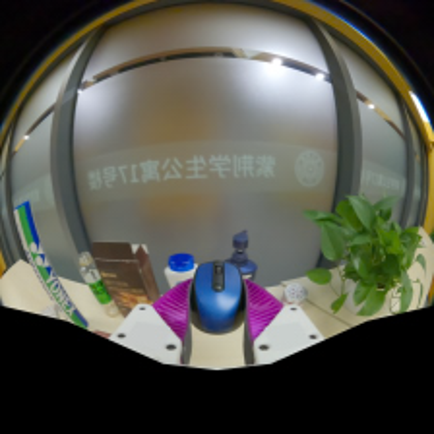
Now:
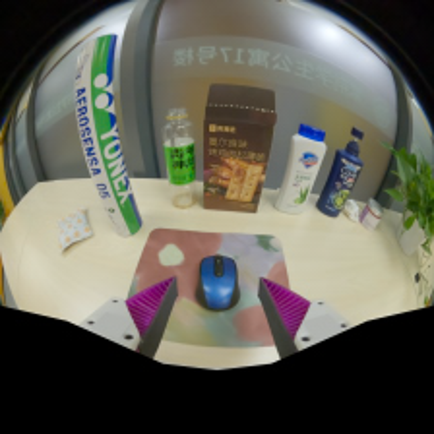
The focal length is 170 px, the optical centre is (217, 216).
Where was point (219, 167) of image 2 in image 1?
[119, 297]
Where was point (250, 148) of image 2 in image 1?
[131, 286]
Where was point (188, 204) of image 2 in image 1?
[116, 313]
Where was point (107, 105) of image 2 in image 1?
[42, 262]
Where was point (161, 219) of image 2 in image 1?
[99, 324]
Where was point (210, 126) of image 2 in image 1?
[102, 273]
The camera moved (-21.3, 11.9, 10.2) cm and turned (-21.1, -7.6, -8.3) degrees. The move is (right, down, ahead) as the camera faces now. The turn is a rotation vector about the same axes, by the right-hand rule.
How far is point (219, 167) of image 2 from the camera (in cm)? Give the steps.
Match in image 1: (119, 297)
Lens distortion: too large to triangulate
Estimated depth ≈ 30.4 cm
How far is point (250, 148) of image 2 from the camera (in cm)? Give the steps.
Match in image 1: (131, 286)
Lens distortion: too large to triangulate
Estimated depth ≈ 27.1 cm
